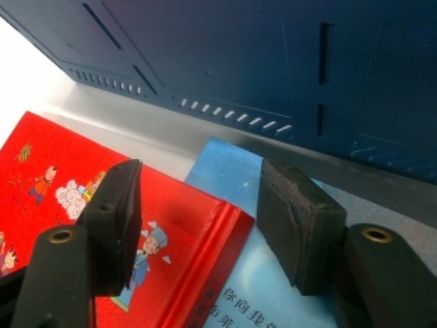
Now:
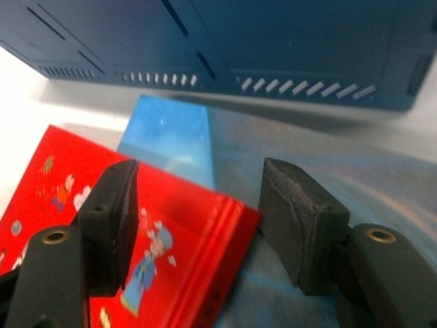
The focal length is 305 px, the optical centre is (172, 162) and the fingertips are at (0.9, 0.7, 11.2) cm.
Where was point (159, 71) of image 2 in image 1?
[239, 110]
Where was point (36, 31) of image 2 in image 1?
[83, 33]
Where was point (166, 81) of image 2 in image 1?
[241, 121]
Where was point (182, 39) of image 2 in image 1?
[309, 86]
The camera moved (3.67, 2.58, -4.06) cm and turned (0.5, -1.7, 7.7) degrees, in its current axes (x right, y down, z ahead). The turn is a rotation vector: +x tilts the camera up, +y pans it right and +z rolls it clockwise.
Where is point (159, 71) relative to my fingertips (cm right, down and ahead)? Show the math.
In image 1: (239, 110)
Lens distortion: small
With the camera's turn undone = (239, 110) rotated by (-0.5, 1.7, -7.7) degrees = (241, 103)
Disparity in x = 241 - 159 = 82 px
Pixels from centre = 241 - 172 = 69 px
Depth = (focal length × move right - pixels from centre × move ahead) / disparity = (305 × 3.67 - 69 × (-4.06)) / 82 = (1119.35 - (-280.14)) / 82 = 1399.49 / 82 = 17.1 cm
Right of the camera = (x - centre x) × depth / focal length = (159 - 172) × 17.1 / 305 = -0.7 cm
Down from the camera = (y - centre y) × depth / focal length = (71 - 162) × 17.1 / 305 = -5.1 cm
From the fingertips = (right, down, depth) - fingertips = (-0.7, -5.1, 17.1) - (0.9, 0.7, 11.2) = (-1.6, -5.8, 5.9) cm
Between the fingers? no
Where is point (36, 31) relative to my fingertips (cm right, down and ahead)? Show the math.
In image 1: (83, 33)
Lens distortion: small
With the camera's turn undone = (83, 33) rotated by (-0.5, 1.7, -7.7) degrees = (77, 50)
Disparity in x = 77 - 36 = 41 px
Pixels from centre = 77 - 172 = -95 px
Depth = (focal length × move right - pixels from centre × move ahead) / disparity = (305 × 3.67 - (-95) × (-4.06)) / 41 = (1119.35 - 385.7) / 41 = 733.65 / 41 = 17.9 cm
Right of the camera ≈ -8.1 cm
Down from the camera ≈ -7.8 cm
From the fingertips = (right, down, depth) - fingertips = (-8.1, -7.8, 17.9) - (0.9, 0.7, 11.2) = (-9.0, -8.5, 6.7) cm
Between the fingers? no
